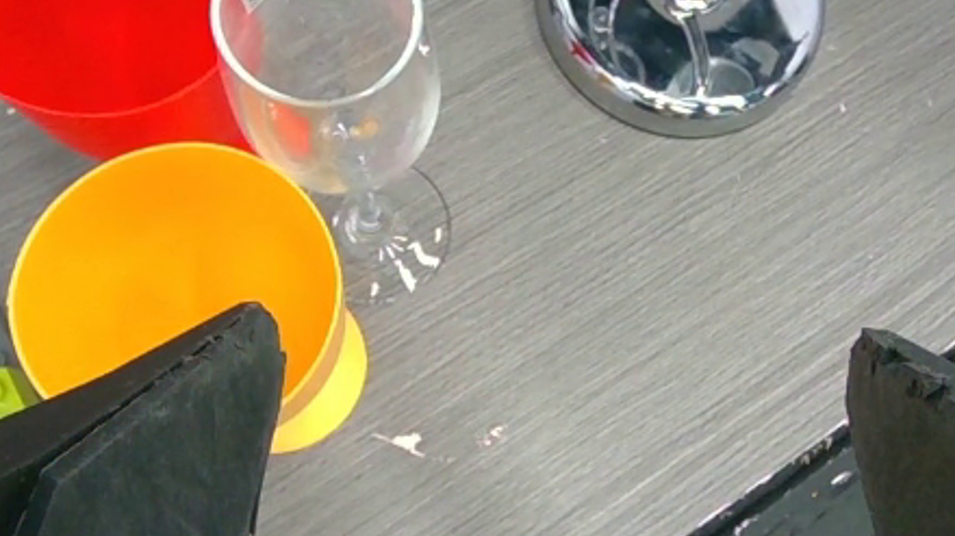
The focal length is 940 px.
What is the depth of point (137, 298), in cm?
29.5
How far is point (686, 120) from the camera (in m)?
0.449
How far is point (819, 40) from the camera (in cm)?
47.5
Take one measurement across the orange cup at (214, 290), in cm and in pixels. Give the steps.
Actual span ≈ 8.8 cm
Edge pixels: (24, 244), (357, 326)
Span in pixels = sqrt((357 - 24)^2 + (326 - 244)^2) = 343 px
